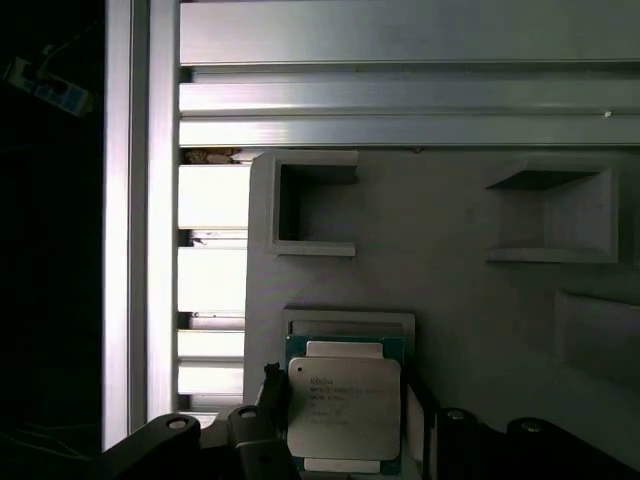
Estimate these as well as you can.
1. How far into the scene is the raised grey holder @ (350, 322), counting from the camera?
Depth: 6.7 inches.
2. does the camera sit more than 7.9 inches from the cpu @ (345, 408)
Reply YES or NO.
NO
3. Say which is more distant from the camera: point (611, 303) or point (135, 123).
Point (135, 123) is further away.
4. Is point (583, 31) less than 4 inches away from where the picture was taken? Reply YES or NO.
NO
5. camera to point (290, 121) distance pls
The camera is 7.5 inches from point (290, 121).
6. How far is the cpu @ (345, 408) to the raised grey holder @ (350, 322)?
Just about 1.4 inches.
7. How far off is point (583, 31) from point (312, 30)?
Around 5.0 inches, point to point.
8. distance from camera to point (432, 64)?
7.4 inches.
